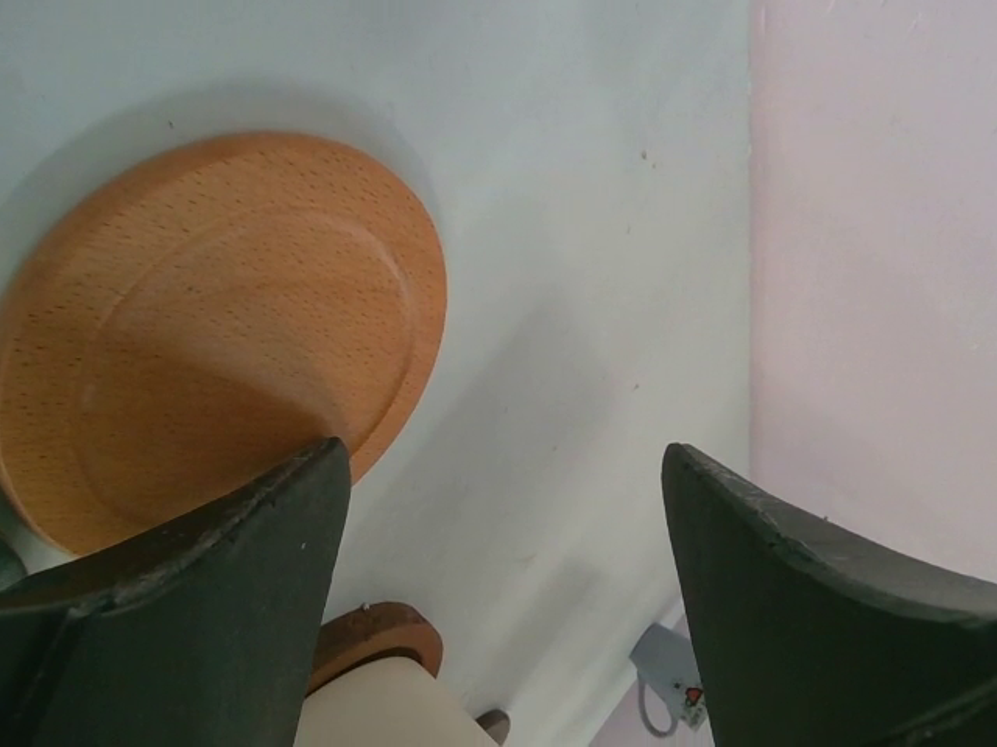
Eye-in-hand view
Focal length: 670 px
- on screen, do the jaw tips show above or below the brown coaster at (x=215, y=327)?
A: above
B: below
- B
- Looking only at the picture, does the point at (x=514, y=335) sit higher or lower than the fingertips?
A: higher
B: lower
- A
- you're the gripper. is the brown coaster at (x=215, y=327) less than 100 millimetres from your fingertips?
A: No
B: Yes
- B
